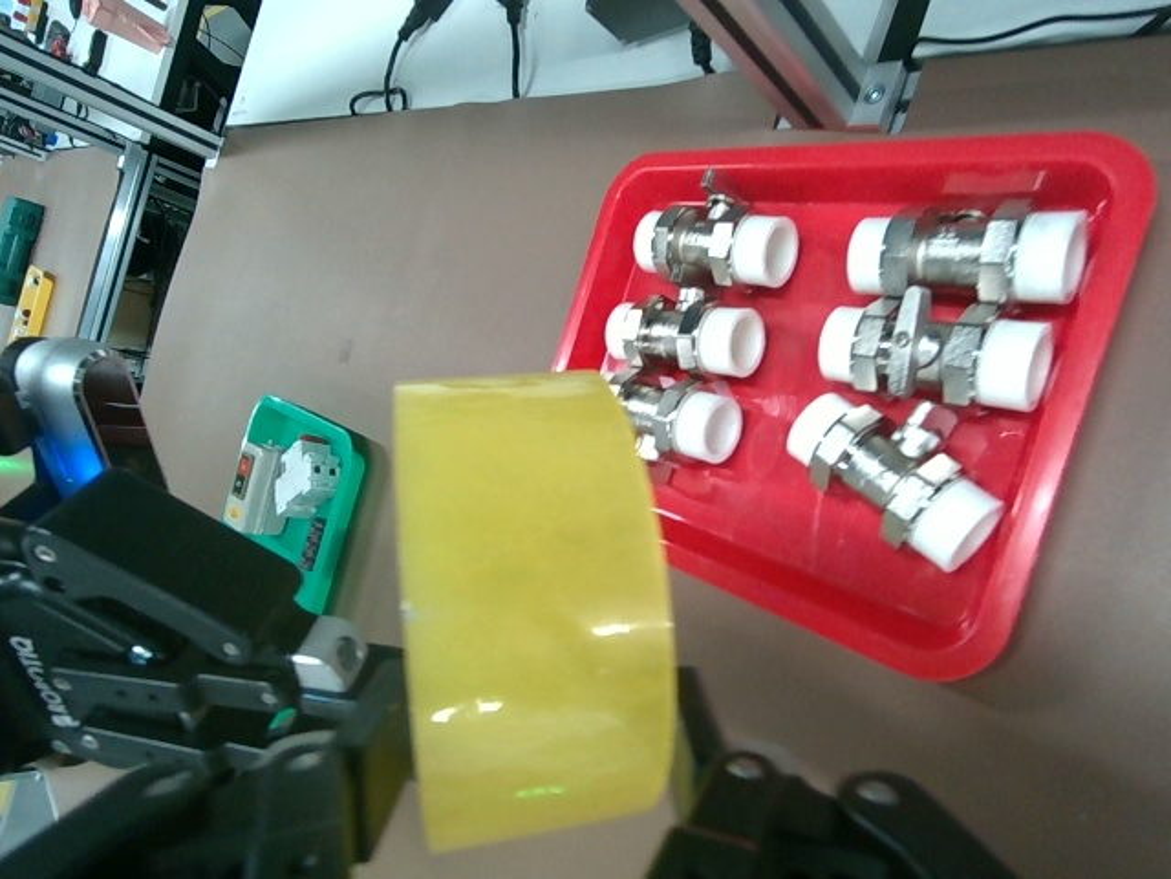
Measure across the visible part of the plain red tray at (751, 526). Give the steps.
Real size ~ 26.7 cm
Edges: (746, 600), (900, 140)
Size in pixels = sqrt((900 - 746)**2 + (600 - 140)**2) = 485 px
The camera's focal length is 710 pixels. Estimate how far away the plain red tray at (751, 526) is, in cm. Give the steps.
Distance from the camera = focal length * real size / size in pixels = 710 * 26.7 / 485 = 39.1 cm
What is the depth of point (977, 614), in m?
0.319
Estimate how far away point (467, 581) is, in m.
0.114
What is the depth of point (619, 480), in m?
0.125
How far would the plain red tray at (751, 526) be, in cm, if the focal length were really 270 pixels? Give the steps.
Distance from the camera = focal length * real size / size in pixels = 270 * 26.7 / 485 = 14.9 cm
